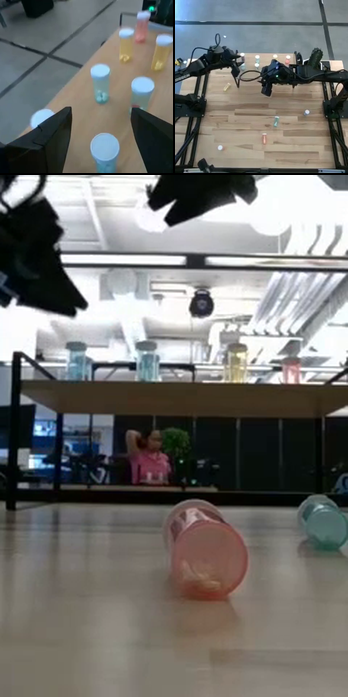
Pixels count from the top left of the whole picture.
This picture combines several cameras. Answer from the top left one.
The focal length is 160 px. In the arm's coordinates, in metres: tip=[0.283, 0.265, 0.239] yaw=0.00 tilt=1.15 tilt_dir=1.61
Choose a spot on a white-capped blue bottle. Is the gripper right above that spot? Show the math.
White-capped blue bottle: at (104, 151)
Where the gripper would land: (107, 150)
Offset right in the picture ≈ -0.003 m
Offset up in the picture ≈ 0.000 m
Picture right, in the arm's axes = (cos(yaw), sin(yaw)) = (cos(0.00), sin(0.00)) = (1.000, 0.000)
Picture up, in the arm's axes = (-sin(yaw), cos(yaw)) = (0.000, 1.000)
Move = offset right * picture right + offset up * picture up = -0.003 * (1.000, 0.000) + 0.000 * (0.000, 1.000) = (-0.003, 0.000) m
Target = tip + move = (0.283, 0.265) + (-0.003, 0.000) = (0.280, 0.265) m
Distance to move = sqrt((-0.003)^2 + 0.000^2) = 0.003 m
Lined up (within 0.02 m)? 0.003 < 0.02, so yes
